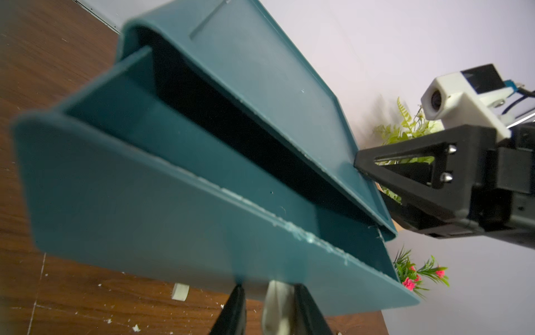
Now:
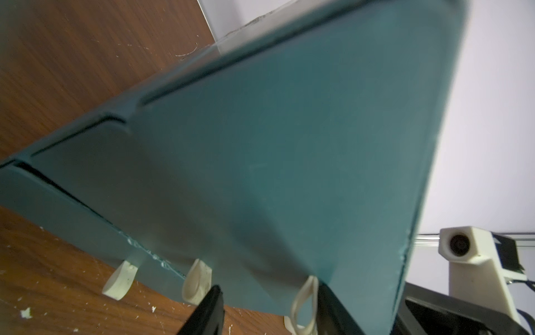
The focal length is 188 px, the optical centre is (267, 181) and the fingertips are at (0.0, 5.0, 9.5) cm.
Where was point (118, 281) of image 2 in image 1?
[178, 288]
